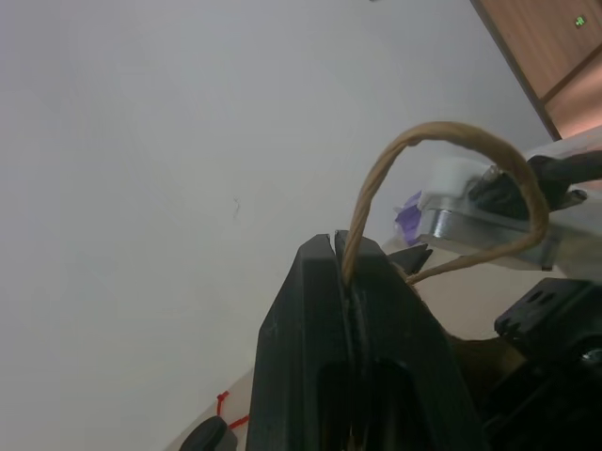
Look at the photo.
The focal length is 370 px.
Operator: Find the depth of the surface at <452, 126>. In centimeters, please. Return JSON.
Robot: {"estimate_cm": 6.6}
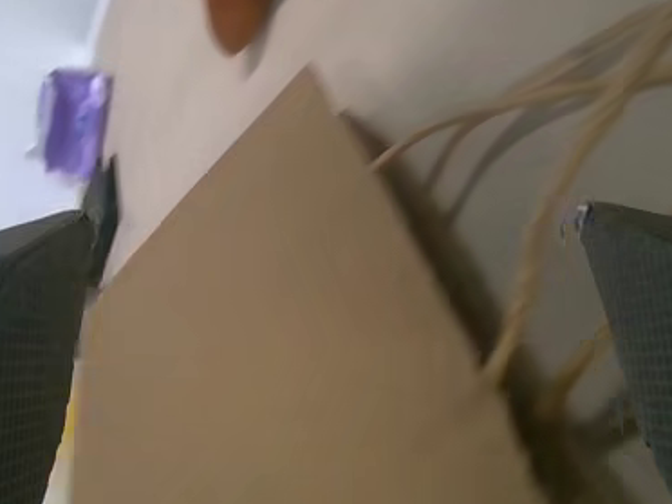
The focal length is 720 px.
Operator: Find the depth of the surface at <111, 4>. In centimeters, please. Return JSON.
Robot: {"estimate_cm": 82.8}
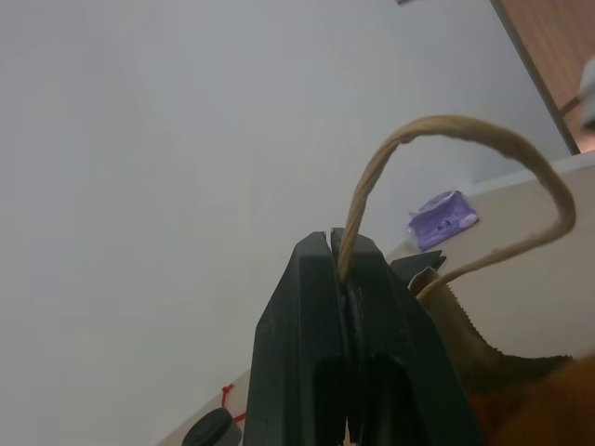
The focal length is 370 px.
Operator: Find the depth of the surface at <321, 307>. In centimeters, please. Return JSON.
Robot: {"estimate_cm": 6.3}
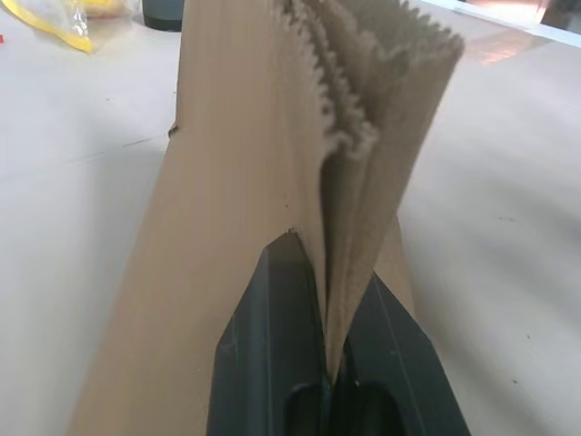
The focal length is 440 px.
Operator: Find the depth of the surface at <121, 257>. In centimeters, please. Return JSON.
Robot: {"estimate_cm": 19.7}
